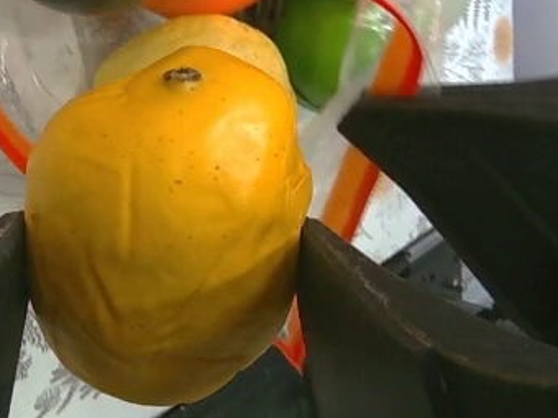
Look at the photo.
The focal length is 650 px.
| the spot at [473, 369] z-depth | 2.7 inches |
| closer to camera (the spot at [319, 394] vs the spot at [397, 325]) | the spot at [397, 325] |
| depth reading for the spot at [161, 341] | 4.8 inches |
